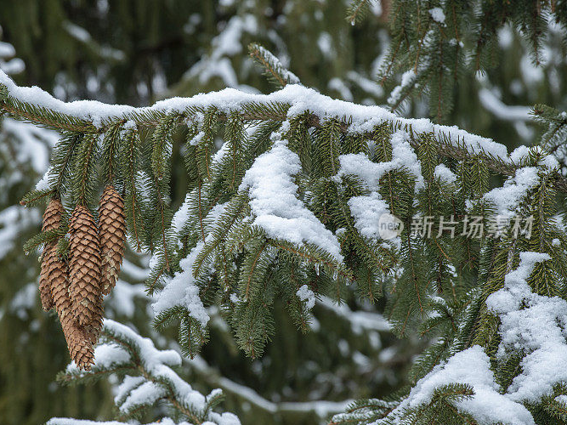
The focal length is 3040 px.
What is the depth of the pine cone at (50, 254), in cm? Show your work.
Edge pixels: (54, 197), (44, 310)
Real size: about 11.8 cm
Size in pixels = sqrt((54 - 44)^2 + (310 - 197)^2) = 113 px
Distance = focal length * real size / size in pixels = 3040 * 11.8 / 113 = 317.5 cm
